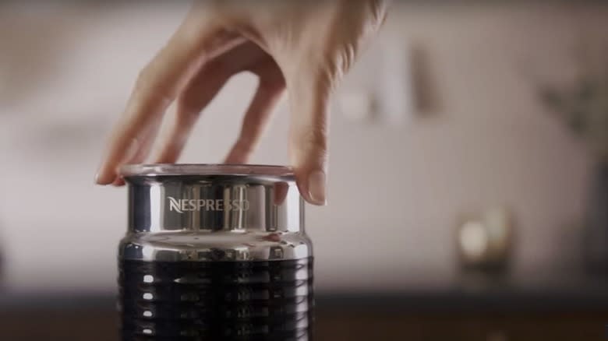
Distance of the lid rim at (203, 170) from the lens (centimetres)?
Looks like 56.6 centimetres.

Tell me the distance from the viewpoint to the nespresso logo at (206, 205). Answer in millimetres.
The depth is 568 millimetres.

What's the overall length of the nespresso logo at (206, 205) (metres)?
My estimate is 0.037 metres.

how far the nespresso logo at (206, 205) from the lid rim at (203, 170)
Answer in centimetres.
Roughly 1.7 centimetres.

